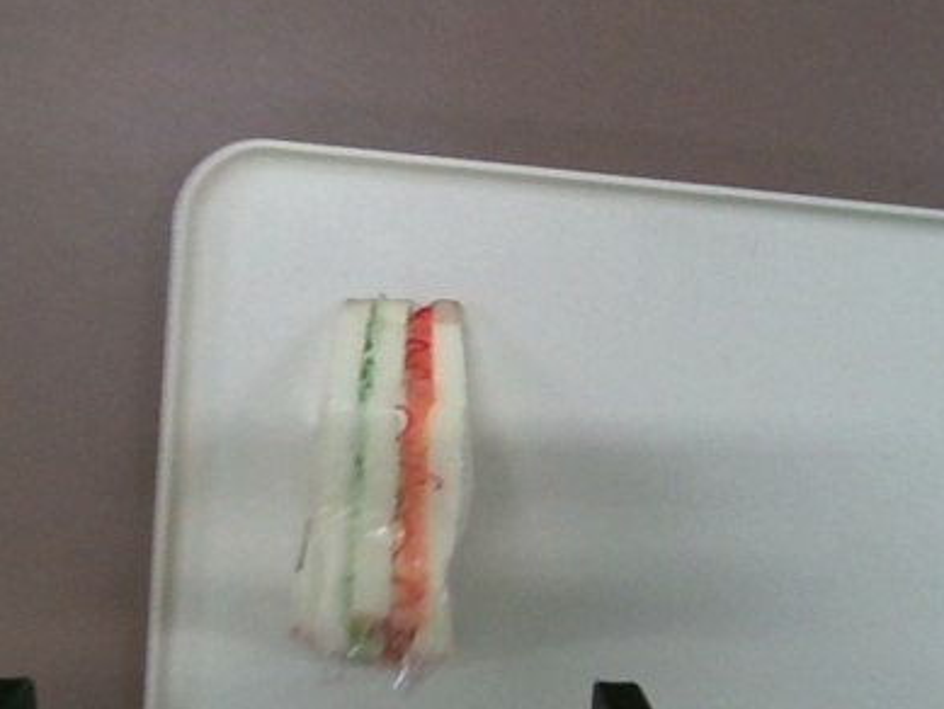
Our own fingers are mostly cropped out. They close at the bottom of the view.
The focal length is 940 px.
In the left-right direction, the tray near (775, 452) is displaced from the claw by 17 centimetres right.
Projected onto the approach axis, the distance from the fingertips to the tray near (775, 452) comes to 23 centimetres.
